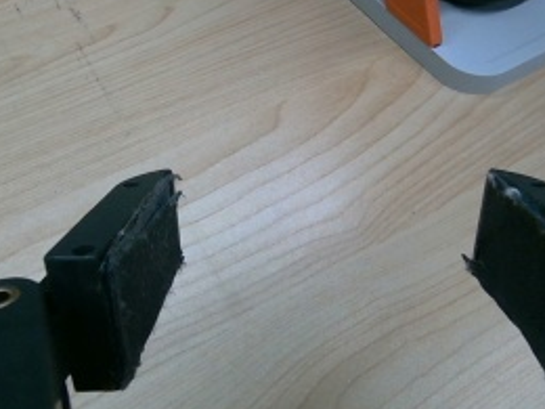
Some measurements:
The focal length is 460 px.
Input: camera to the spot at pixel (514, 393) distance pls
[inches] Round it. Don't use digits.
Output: six inches
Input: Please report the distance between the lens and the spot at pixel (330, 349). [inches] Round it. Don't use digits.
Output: six inches
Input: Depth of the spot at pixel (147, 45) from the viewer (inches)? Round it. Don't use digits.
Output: ten inches
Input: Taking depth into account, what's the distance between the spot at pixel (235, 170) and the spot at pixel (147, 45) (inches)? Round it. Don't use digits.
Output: four inches
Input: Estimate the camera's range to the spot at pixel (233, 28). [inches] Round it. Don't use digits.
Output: ten inches
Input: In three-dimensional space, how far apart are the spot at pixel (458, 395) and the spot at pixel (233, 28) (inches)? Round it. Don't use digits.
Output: eight inches
